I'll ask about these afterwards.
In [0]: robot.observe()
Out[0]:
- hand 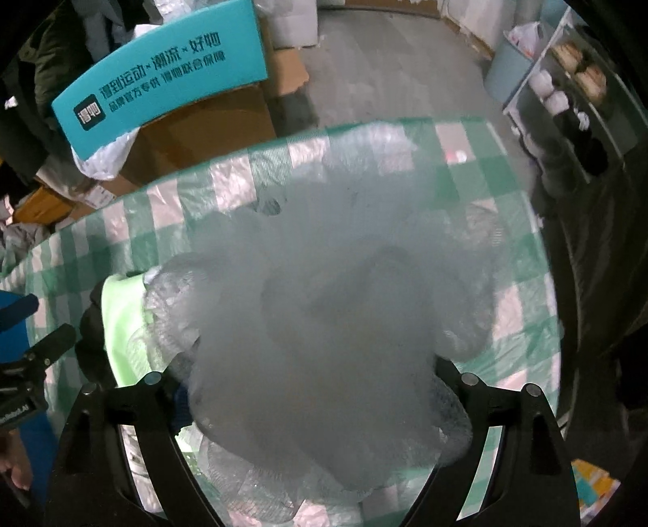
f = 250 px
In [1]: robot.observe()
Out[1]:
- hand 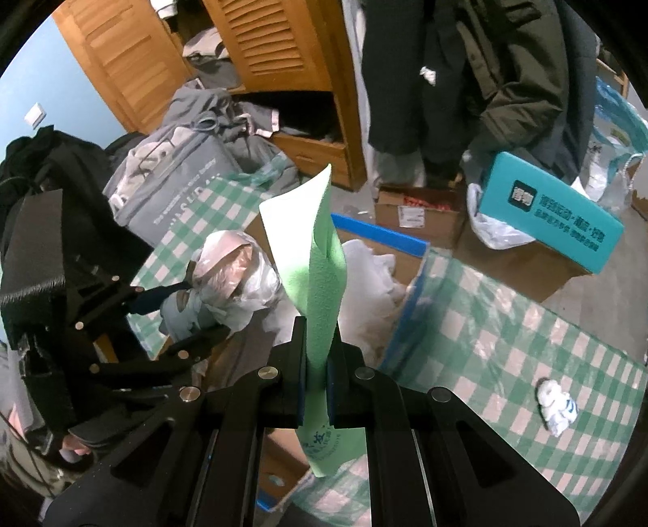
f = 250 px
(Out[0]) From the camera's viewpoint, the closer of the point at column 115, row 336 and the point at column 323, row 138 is the point at column 115, row 336.
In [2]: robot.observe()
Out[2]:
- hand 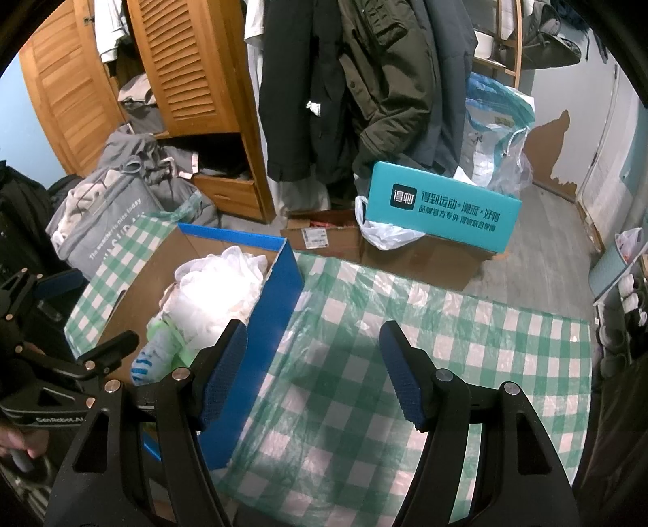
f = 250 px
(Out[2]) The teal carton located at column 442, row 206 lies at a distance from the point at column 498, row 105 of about 26.7 cm.
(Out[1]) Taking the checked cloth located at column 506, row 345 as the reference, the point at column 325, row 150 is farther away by 54.9 cm.
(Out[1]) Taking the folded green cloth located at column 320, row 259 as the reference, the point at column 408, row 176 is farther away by 64.8 cm.
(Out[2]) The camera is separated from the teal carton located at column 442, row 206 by 46.2 cm.
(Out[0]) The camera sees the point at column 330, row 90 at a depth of 64.1 cm.
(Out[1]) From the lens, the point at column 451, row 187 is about 67.9 cm away.
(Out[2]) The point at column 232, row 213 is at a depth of 103.5 cm.
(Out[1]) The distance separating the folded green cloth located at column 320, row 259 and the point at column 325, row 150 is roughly 80.6 cm.
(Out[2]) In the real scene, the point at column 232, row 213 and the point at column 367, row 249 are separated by 63.7 cm, point to point.
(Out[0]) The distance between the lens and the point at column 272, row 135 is 45.2 cm.
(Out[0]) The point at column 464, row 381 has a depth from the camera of 6.8 cm.
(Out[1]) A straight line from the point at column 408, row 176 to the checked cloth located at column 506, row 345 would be 62.5 cm long.
